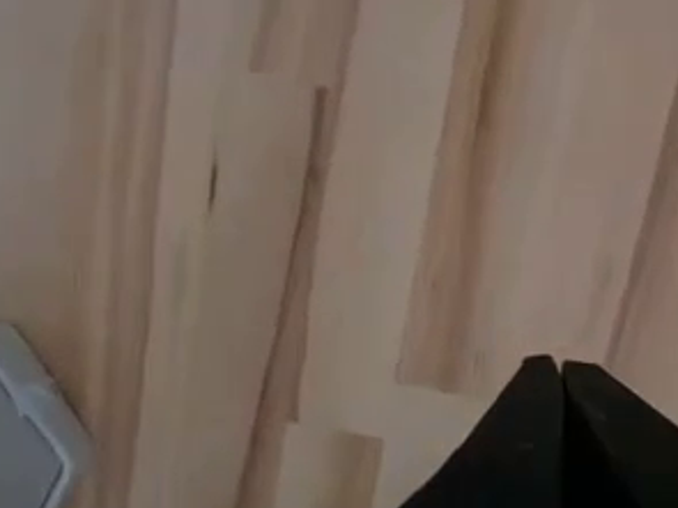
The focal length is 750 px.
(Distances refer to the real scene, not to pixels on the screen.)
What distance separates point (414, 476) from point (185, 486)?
4.3 inches or so.
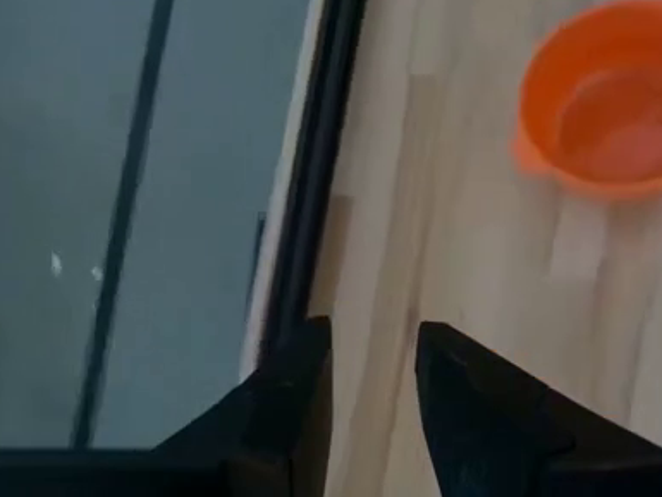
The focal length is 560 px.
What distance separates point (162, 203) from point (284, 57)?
20.4 inches or so.
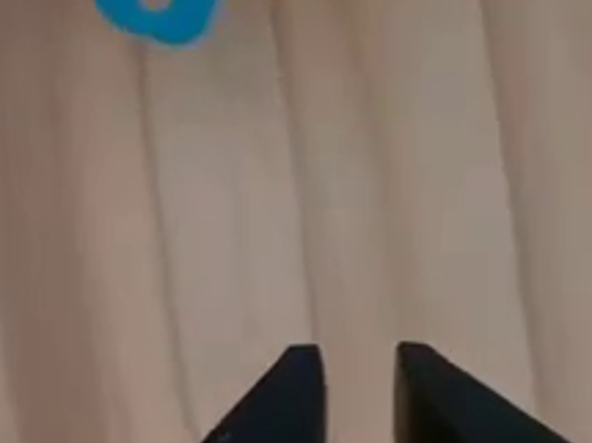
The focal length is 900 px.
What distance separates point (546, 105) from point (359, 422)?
3.9 inches or so.
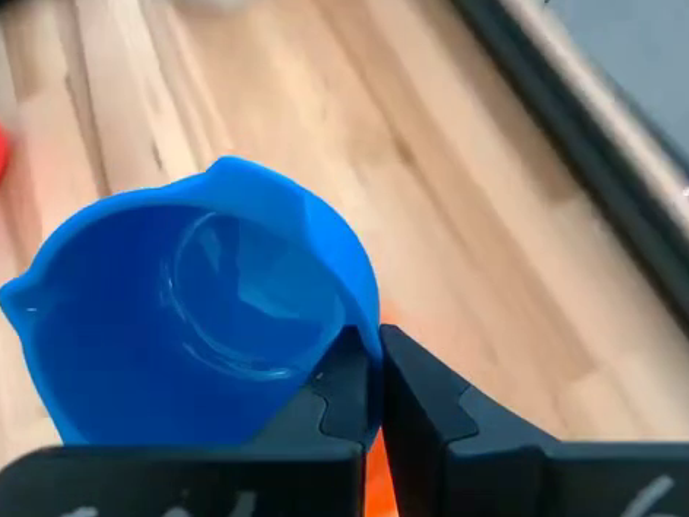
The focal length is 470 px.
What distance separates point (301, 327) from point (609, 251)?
6.6 inches or so.
